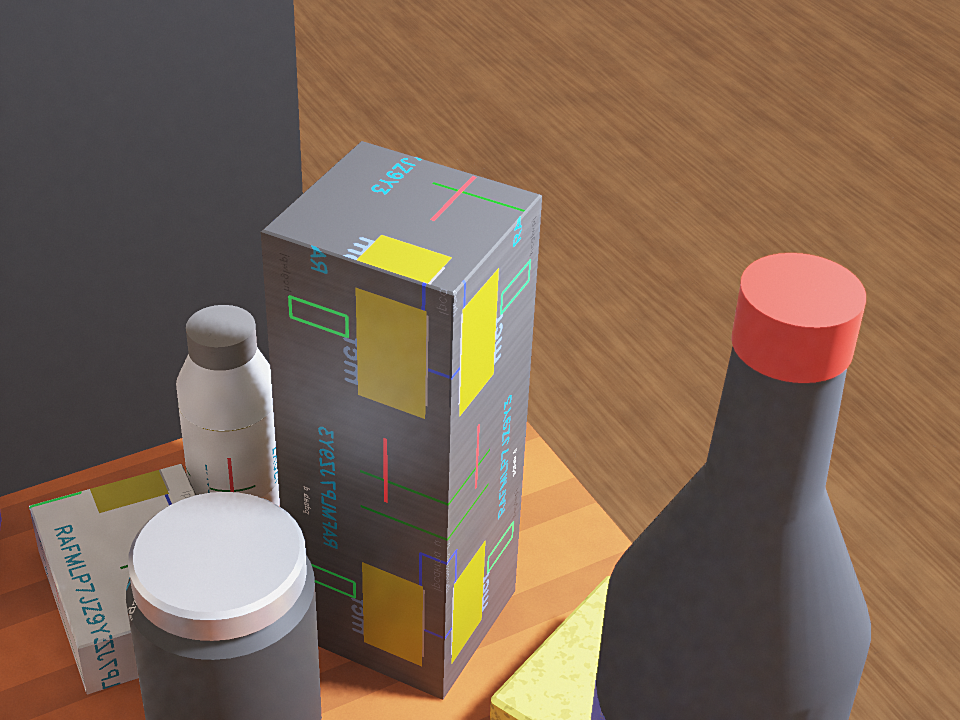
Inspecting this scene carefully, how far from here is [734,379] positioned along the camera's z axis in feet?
1.262

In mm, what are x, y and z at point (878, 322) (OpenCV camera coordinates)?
(563, -53, 2183)

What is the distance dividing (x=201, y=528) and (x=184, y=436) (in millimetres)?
132

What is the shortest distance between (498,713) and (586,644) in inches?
1.88

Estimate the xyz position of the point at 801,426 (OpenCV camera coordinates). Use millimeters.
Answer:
(79, 16, 381)

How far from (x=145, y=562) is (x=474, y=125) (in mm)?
2062

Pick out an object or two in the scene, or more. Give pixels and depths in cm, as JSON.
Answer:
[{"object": "bottle", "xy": [227, 406], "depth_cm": 67.6}, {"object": "jar", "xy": [224, 612], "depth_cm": 54.4}]

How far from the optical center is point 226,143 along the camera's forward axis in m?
0.972

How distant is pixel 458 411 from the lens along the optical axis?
55.3cm

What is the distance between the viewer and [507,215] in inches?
21.64

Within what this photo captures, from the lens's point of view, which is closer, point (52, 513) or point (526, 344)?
point (526, 344)

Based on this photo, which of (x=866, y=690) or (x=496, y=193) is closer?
(x=496, y=193)

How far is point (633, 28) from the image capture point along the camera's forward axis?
112.35 inches

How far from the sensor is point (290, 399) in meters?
0.582

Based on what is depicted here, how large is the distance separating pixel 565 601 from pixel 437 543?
0.122 meters

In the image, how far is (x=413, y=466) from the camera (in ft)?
1.875

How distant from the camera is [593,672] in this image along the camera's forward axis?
2.025 feet
